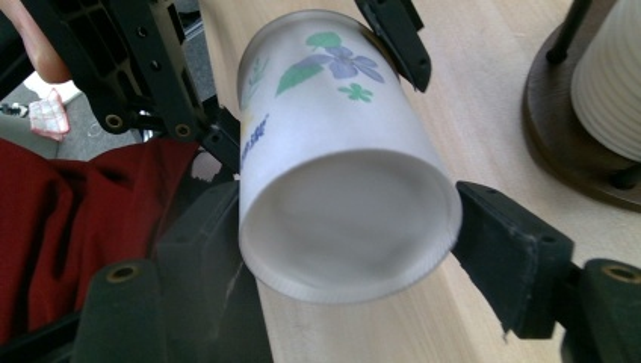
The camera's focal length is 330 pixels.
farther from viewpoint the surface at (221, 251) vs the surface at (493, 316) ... surface at (493, 316)
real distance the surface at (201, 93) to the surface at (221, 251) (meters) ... 1.20
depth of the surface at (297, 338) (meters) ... 0.19
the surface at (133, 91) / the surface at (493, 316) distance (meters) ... 0.18
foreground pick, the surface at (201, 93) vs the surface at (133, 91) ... surface at (133, 91)
